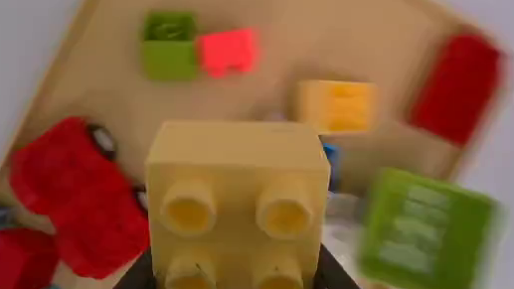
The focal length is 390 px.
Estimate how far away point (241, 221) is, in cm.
6.8
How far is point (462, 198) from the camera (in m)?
0.216
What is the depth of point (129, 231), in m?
0.236
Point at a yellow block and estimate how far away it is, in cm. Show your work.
Position in the image: (240, 209)
Edges: (149, 217), (322, 223)
Size in pixels = sqrt((322 - 149)**2 + (223 - 217)**2) = 173 px
True size ~ 3.1 cm
Depth = focal length * true size / size in pixels = 390 * 3.1 / 173 = 7.0 cm
